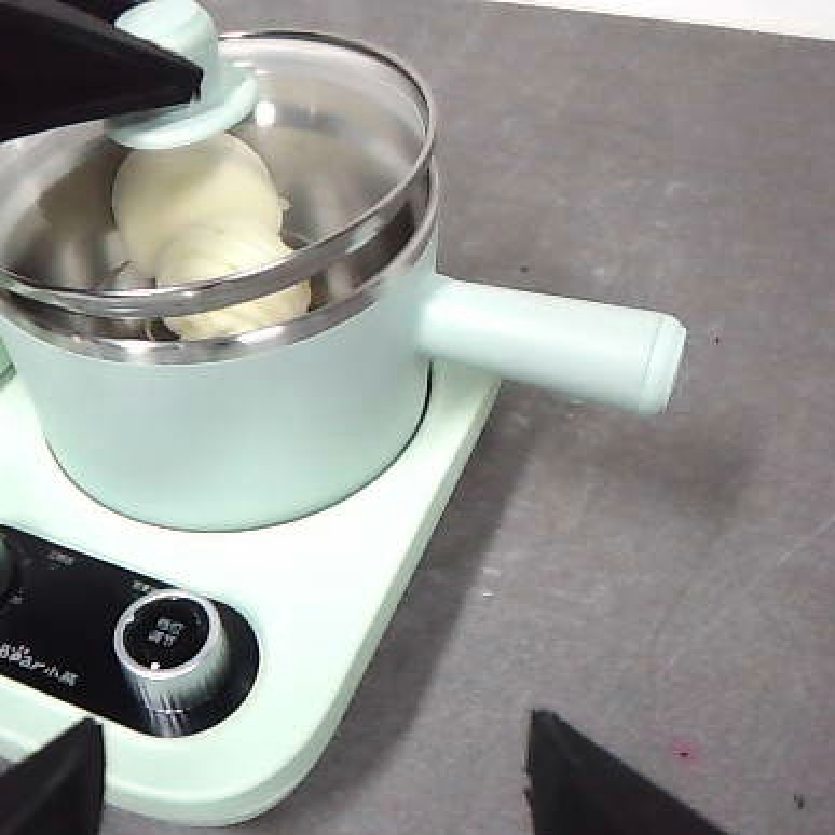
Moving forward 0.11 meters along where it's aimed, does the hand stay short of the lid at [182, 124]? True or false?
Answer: True.
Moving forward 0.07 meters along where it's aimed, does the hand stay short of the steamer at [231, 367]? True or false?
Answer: True.
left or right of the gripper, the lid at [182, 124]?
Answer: left
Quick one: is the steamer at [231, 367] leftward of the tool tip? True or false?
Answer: True.
